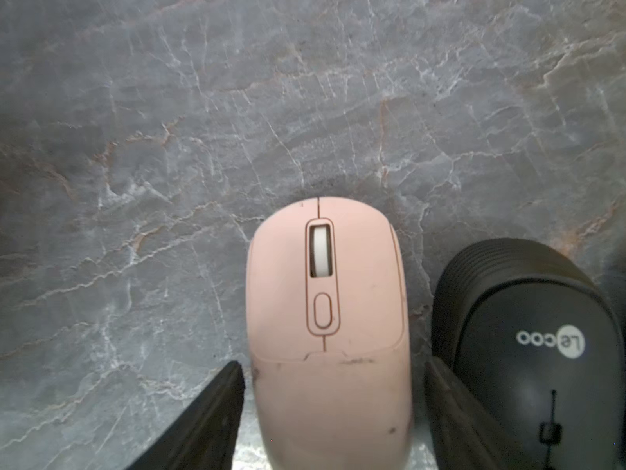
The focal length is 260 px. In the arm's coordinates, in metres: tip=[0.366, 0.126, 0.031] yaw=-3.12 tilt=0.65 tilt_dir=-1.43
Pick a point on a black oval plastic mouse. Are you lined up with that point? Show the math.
Black oval plastic mouse: at (527, 338)
Going straight down, the gripper lands at: (329, 379)
Offset right in the image ≈ 0.063 m
Offset up in the image ≈ 0.017 m
Image right, in the arm's axes = (cos(yaw), sin(yaw)) = (cos(-3.12), sin(-3.12)) = (-1.000, -0.022)
Image up, in the arm's axes = (-sin(yaw), cos(yaw)) = (0.022, -1.000)
Move = offset right · image right + offset up · image up = 0.063 · (-1.000, -0.022) + 0.017 · (0.022, -1.000) = (-0.063, -0.018) m
New position = tip + move = (0.366, 0.126) + (-0.063, -0.018) = (0.303, 0.108) m
Distance to move = √((-0.063)² + (-0.018)²) = 0.066 m
Lined up (within 0.02 m)? 0.066 ≥ 0.02, so no
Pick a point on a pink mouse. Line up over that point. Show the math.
Pink mouse: at (324, 294)
Going straight down, the gripper lands at: (329, 379)
Offset right in the image ≈ 0.000 m
Offset up in the image ≈ 0.029 m
Image right, in the arm's axes = (cos(yaw), sin(yaw)) = (cos(-3.12), sin(-3.12)) = (-1.000, -0.022)
Image up, in the arm's axes = (-sin(yaw), cos(yaw)) = (0.022, -1.000)
Move = offset right · image right + offset up · image up = 0.000 · (-1.000, -0.022) + 0.029 · (0.022, -1.000) = (0.001, -0.029) m
New position = tip + move = (0.366, 0.126) + (0.001, -0.029) = (0.367, 0.097) m
Distance to move = √(0.001² + (-0.029)²) = 0.029 m
Lined up before the move (within 0.02 m)? 0.029 ≥ 0.02, so no
